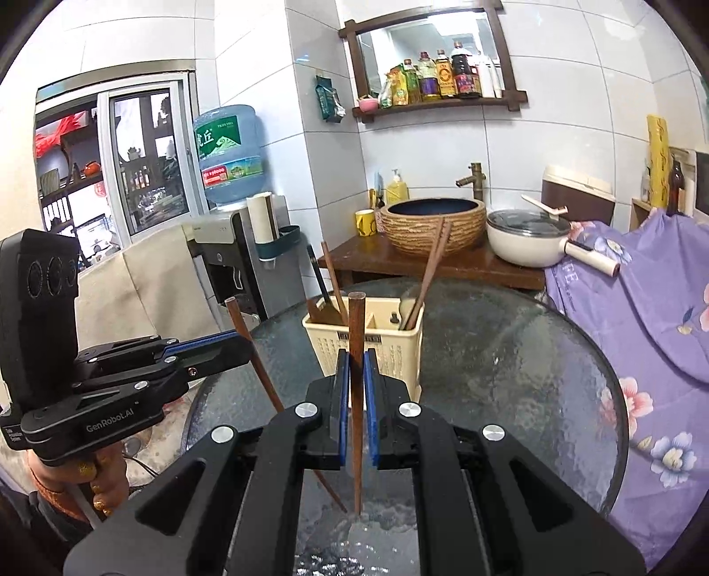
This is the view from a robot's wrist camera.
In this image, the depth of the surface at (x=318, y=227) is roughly 1.045 m.
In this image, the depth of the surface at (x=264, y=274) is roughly 1.021 m.
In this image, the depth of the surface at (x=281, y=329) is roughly 0.624 m.
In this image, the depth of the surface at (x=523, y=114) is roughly 0.775 m.
